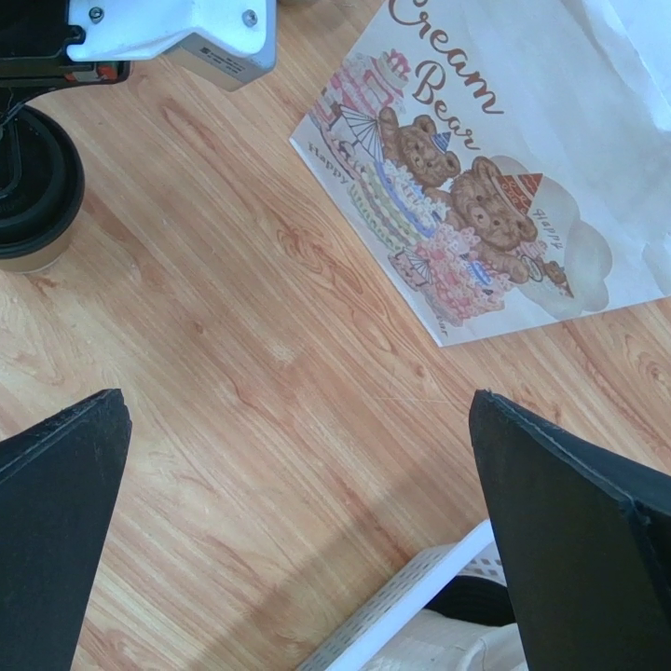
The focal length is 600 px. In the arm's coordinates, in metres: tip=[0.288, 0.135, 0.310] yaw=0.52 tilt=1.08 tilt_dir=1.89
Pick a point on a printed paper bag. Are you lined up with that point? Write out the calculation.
Printed paper bag: pixel (540, 208)
Where the gripper would land if it went straight down: (159, 421)
Offset right in the image ≈ 0.184 m
Offset up in the image ≈ 0.116 m
Image right, in the arm's axes = (cos(yaw), sin(yaw)) = (cos(0.52), sin(0.52)) = (0.868, 0.497)
Image up, in the arm's axes = (-sin(yaw), cos(yaw)) = (-0.497, 0.868)
Move = offset right * image right + offset up * image up = 0.184 * (0.868, 0.497) + 0.116 * (-0.497, 0.868) = (0.102, 0.192) m
Target = tip + move = (0.288, 0.135) + (0.102, 0.192) = (0.390, 0.327) m
Length of the move = sqrt(0.102^2 + 0.192^2) = 0.217 m
Lined up (within 0.02 m)? 0.217 >= 0.02, so no
